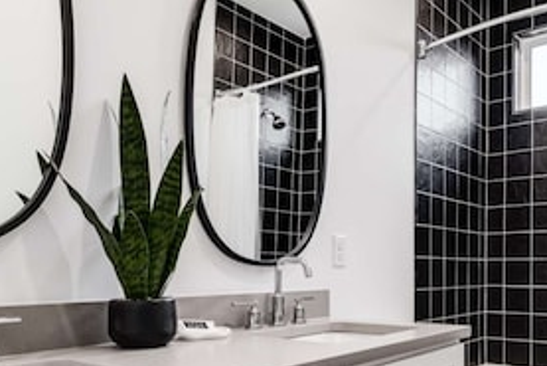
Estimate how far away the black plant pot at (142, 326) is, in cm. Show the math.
Edge pixels: (107, 323), (177, 323)
Real size ~ 14.8 cm
Apparent size = 177 - 107 = 70 px
Focal length ~ 580 px
Depth = focal length * real size / apparent size = 580 * 14.8 / 70 = 122.6 cm
